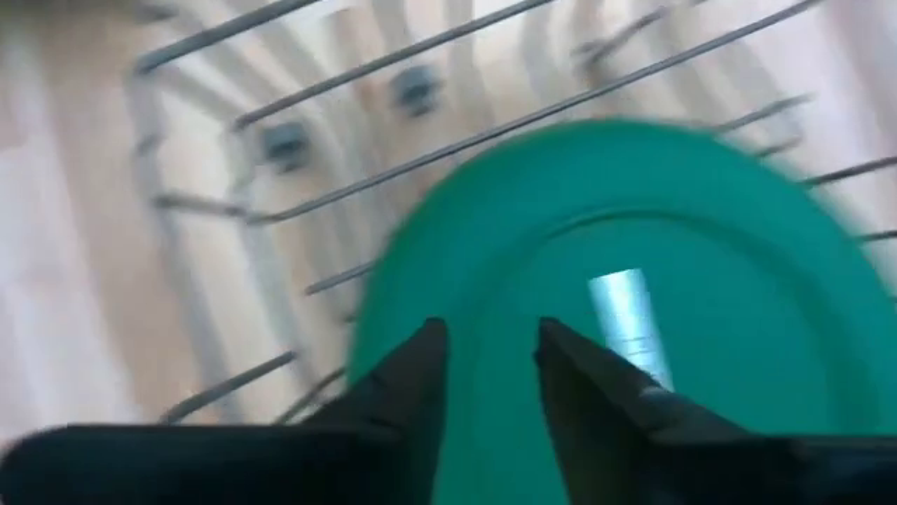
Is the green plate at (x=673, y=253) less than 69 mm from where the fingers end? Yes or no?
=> No.
